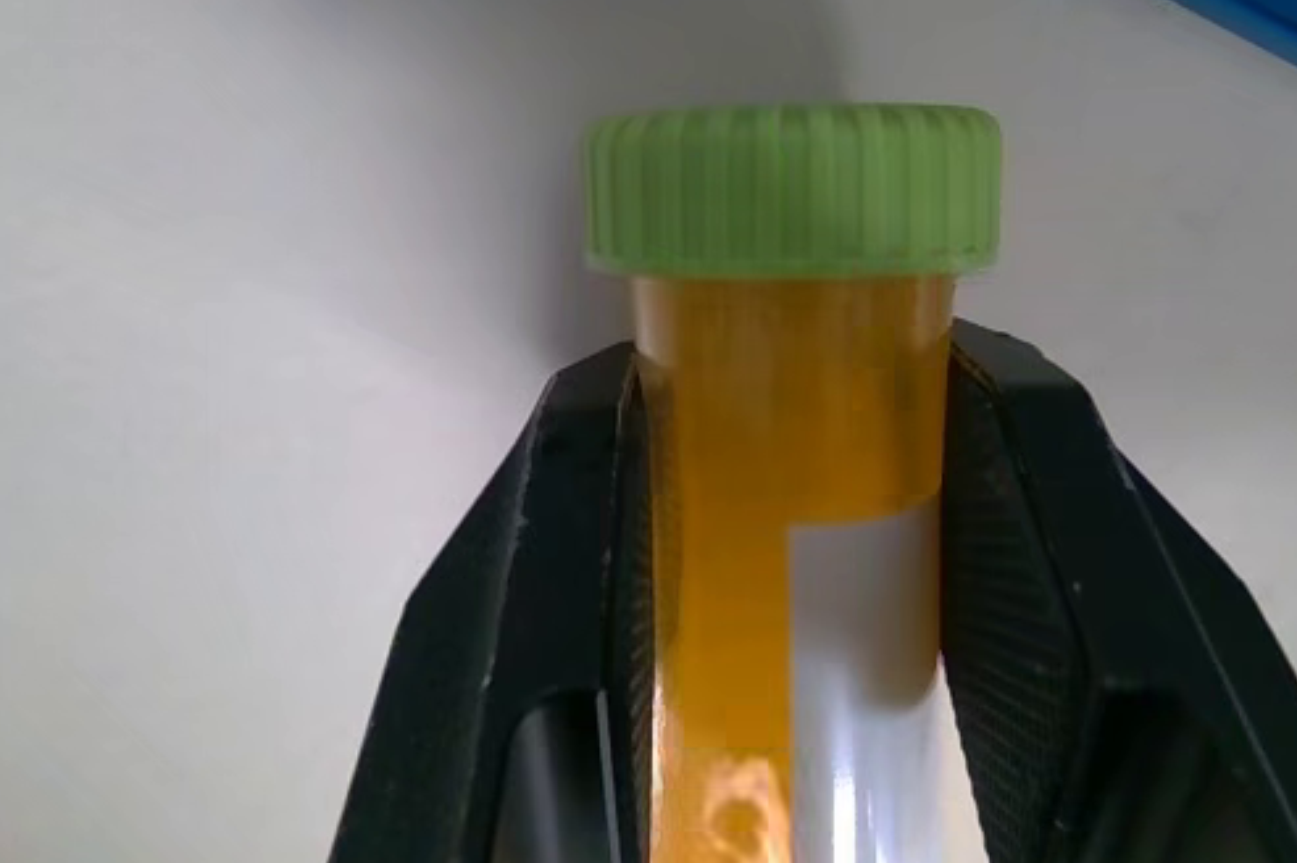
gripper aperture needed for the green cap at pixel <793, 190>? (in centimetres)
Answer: 1.2 centimetres, roughly.
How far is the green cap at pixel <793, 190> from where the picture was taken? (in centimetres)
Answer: 7.5 centimetres.
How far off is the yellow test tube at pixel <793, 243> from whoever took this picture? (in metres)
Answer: About 0.076 metres from the camera.
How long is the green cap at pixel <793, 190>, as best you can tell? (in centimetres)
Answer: Probably 3.2 centimetres.
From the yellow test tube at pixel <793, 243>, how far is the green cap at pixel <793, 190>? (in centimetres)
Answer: About 0.4 centimetres.
